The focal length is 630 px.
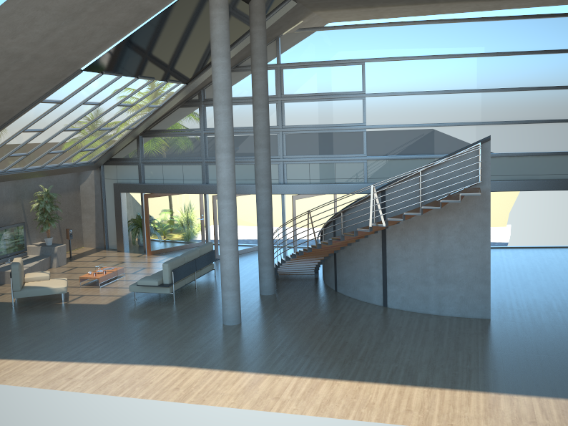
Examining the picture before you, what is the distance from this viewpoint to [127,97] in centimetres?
1613

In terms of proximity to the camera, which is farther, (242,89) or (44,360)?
(242,89)

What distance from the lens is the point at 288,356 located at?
10992mm

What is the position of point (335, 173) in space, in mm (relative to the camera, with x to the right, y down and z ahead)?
(1500, -1139, 18309)

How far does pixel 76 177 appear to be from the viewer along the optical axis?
21723 millimetres

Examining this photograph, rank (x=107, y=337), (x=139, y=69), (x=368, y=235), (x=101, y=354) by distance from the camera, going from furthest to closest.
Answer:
(x=139, y=69) → (x=368, y=235) → (x=107, y=337) → (x=101, y=354)

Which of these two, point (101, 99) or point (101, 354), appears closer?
point (101, 354)

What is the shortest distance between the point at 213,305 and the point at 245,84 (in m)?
7.33

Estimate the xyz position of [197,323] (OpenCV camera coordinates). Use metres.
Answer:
(-1.77, 2.26, 13.02)

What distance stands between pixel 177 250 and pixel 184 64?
7129mm

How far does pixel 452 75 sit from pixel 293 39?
15.0ft

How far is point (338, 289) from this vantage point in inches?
593

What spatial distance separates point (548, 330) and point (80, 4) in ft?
33.3

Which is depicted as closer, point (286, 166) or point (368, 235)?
point (368, 235)

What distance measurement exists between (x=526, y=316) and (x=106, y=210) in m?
14.1

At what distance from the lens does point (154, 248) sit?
20429 millimetres

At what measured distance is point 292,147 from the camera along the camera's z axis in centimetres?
1854

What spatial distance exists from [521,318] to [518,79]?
24.7ft

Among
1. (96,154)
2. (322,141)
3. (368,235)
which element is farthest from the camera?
(96,154)

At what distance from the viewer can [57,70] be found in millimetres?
12501

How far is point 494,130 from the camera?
57.3 ft

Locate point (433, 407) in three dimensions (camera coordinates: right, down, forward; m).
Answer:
(2.07, 2.69, 8.89)

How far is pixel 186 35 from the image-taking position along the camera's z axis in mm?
14175
